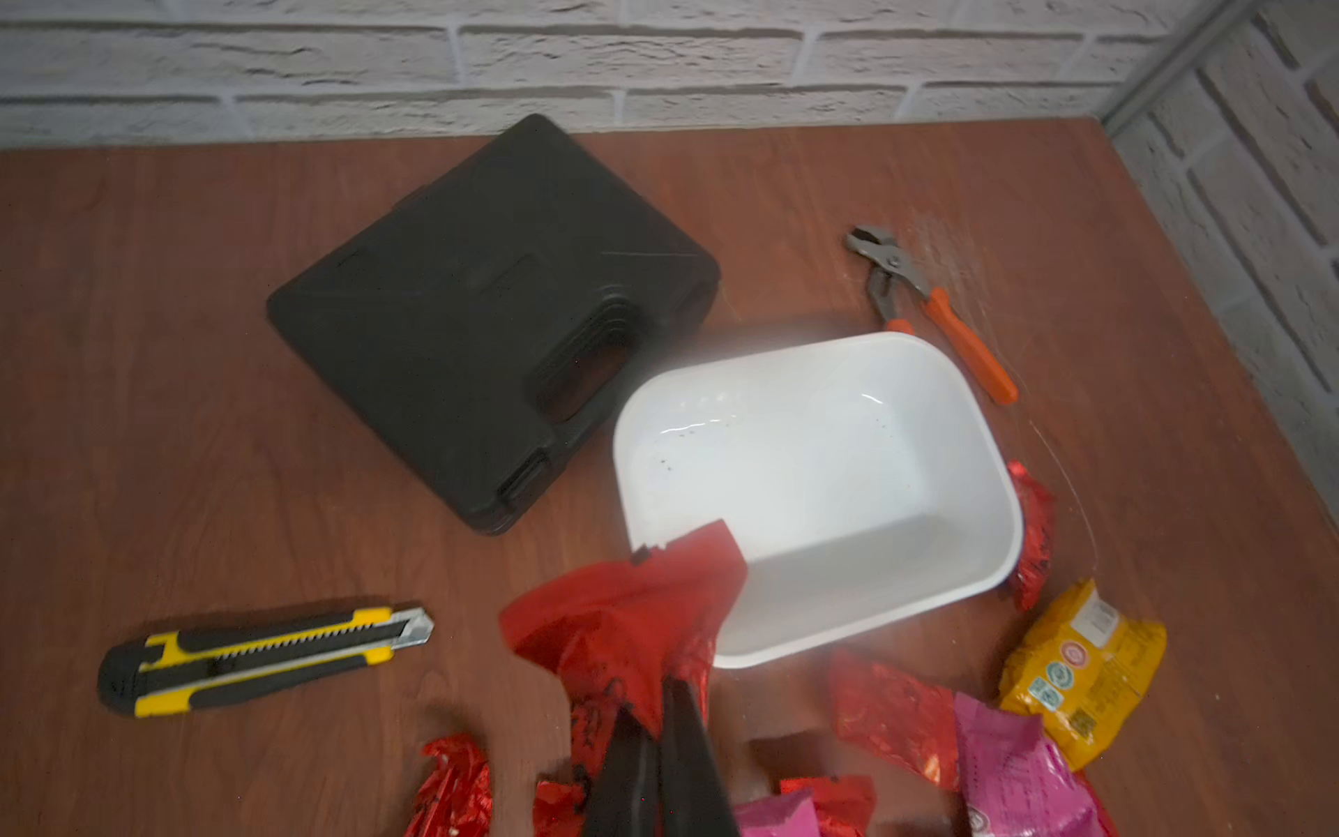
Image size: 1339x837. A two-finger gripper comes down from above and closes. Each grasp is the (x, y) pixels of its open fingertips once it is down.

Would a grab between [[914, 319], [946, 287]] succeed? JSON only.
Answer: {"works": true}

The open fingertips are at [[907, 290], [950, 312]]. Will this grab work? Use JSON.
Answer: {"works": false, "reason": "too_narrow"}

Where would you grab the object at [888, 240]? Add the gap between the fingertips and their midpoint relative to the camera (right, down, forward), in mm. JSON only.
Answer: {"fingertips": [[912, 323], [950, 291]], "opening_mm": 55, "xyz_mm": [241, -101, 416]}

